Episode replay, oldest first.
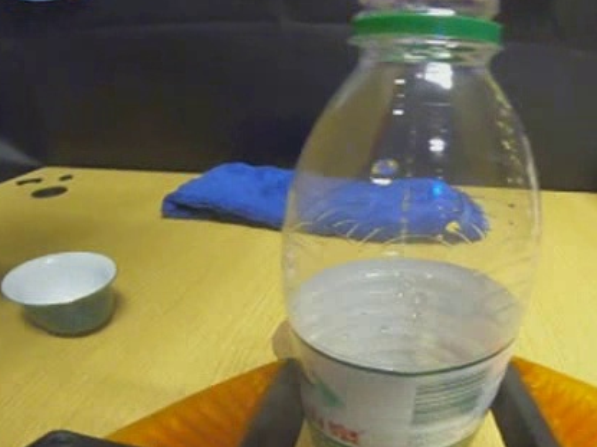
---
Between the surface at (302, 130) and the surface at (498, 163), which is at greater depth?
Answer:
I think the surface at (302, 130).
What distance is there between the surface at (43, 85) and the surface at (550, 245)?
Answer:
The distance is about 735 mm.
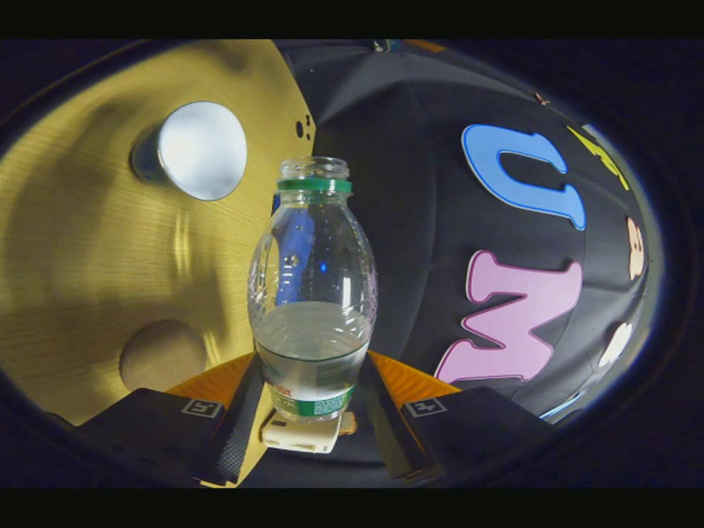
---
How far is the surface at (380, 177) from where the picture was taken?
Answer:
Approximately 464 mm.
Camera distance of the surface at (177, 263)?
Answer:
About 132 mm from the camera.
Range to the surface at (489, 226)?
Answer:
Maybe 399 mm.
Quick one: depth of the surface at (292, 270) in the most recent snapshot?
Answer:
I'd estimate 89 mm.
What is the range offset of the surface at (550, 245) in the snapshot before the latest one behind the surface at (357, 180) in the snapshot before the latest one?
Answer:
The surface at (550, 245) in the snapshot before the latest one is farther by 282 mm.
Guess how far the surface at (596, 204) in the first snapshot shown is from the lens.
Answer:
Roughly 480 mm from the viewpoint.
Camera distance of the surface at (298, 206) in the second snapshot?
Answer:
The depth is 93 mm.
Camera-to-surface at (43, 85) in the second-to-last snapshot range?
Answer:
Roughly 550 mm.
